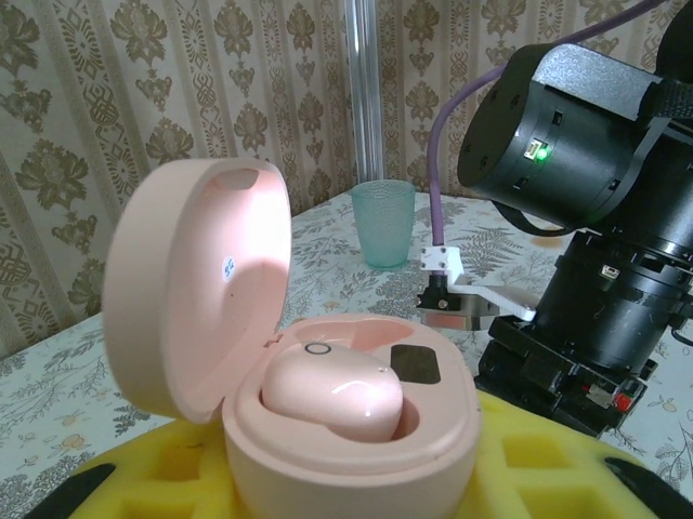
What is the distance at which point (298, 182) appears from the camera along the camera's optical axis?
2.468 ft

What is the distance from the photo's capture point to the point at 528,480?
5.6 centimetres

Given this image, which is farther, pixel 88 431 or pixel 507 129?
pixel 88 431

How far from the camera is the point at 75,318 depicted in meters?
0.484

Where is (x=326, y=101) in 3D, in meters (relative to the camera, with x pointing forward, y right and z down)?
(0.774, -0.044, -0.293)

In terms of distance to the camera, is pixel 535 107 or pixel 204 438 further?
pixel 535 107

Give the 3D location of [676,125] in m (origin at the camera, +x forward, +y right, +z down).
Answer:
(0.177, 0.138, -0.057)

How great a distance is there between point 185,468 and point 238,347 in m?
0.023

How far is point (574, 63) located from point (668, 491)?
0.162m

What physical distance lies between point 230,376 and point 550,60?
0.168 metres

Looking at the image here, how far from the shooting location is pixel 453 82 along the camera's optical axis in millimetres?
741

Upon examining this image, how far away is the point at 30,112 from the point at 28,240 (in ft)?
0.423

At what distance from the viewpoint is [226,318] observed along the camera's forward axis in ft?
0.260

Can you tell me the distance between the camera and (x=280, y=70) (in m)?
0.670

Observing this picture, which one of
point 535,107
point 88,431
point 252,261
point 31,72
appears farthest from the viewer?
point 31,72

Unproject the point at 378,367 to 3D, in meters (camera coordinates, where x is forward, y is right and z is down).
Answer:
(0.063, 0.004, 0.016)

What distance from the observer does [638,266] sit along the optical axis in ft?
0.624

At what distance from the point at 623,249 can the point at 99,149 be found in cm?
51.2

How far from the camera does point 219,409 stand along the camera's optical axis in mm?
64

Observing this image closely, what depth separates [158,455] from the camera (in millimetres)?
64

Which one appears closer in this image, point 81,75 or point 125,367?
point 125,367

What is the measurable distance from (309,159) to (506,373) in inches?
24.39

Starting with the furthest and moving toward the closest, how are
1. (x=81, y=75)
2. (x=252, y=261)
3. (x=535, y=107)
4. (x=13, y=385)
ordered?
(x=81, y=75)
(x=13, y=385)
(x=535, y=107)
(x=252, y=261)
